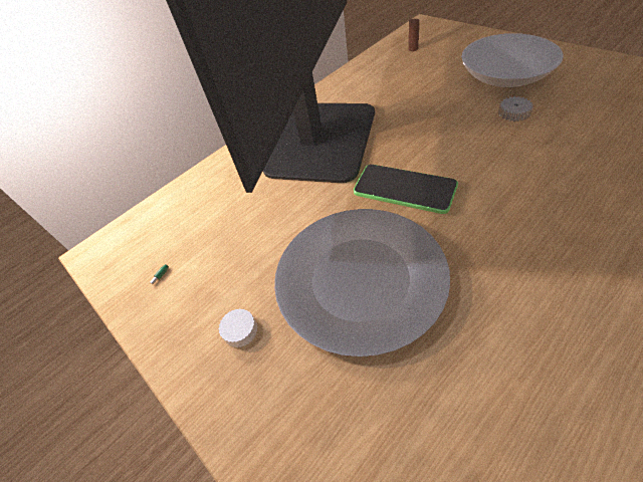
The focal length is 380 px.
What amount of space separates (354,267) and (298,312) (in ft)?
0.321

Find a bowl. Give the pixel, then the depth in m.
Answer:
[511,59], 0.761 m

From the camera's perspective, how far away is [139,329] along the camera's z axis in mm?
498

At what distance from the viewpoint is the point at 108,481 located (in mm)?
1107

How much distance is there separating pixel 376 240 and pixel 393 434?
246 millimetres

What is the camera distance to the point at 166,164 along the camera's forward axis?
3.180ft

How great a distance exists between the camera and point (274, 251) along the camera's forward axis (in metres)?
0.547

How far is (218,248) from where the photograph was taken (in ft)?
1.860

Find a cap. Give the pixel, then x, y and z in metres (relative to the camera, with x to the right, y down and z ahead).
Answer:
[238, 327], at (-0.101, 0.106, 0.459)

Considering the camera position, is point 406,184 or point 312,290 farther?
point 406,184

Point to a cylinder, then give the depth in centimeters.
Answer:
(413,34), 82.6 centimeters

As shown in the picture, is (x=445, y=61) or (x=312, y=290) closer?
(x=312, y=290)

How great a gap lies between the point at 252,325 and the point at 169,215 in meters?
0.282

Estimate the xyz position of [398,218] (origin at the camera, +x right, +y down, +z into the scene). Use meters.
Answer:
(0.108, -0.032, 0.532)

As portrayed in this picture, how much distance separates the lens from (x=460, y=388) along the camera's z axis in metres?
0.395

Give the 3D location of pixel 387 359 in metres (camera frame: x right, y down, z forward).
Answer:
(0.074, 0.134, 0.425)

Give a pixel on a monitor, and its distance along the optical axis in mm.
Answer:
[266, 84], 443 mm

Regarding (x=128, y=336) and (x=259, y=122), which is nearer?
(x=259, y=122)

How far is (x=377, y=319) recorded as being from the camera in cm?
45.2

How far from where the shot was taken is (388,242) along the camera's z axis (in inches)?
20.50

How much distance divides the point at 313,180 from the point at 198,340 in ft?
1.006
